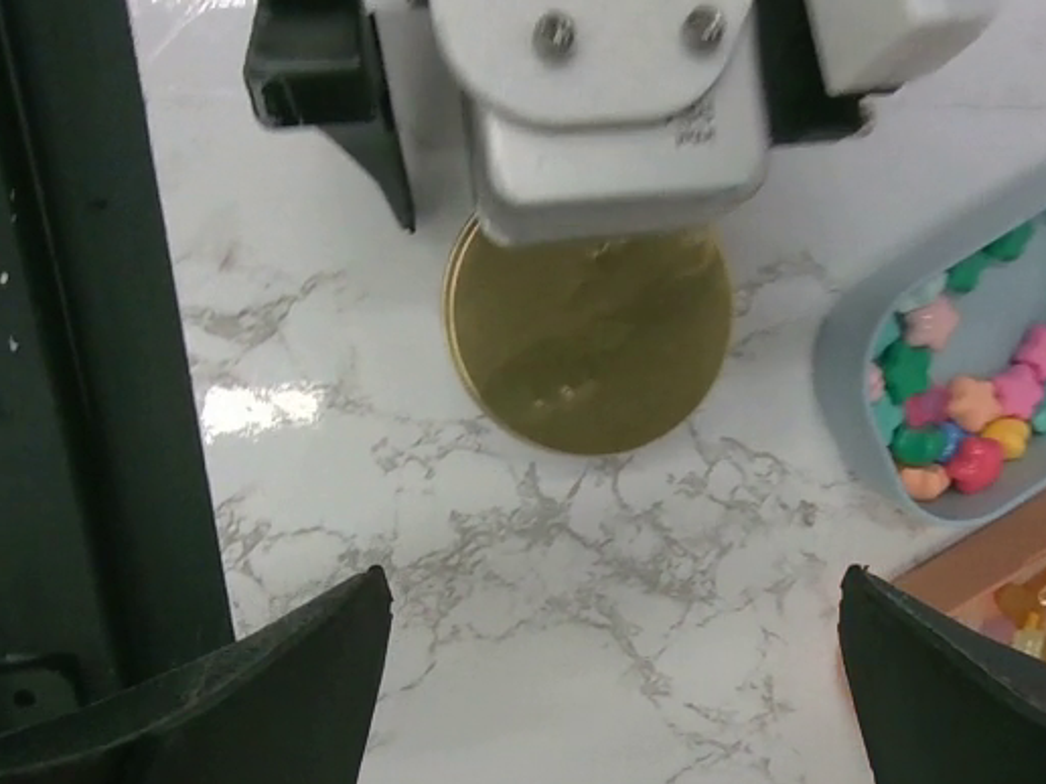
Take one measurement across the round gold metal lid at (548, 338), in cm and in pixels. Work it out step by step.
True span ≈ 7.9 cm
Edges: (448, 334), (726, 346)
Span in pixels = √((726 - 448)² + (346 - 334)²) = 278 px
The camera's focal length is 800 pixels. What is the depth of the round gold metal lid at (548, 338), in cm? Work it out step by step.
Depth = focal length · true span / span in pixels = 800 · 7.9 / 278 = 22.7 cm
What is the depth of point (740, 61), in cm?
10.5
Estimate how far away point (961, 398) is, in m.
0.320
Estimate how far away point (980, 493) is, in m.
0.322
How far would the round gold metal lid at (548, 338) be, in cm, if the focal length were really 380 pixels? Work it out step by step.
Depth = focal length · true span / span in pixels = 380 · 7.9 / 278 = 10.8 cm
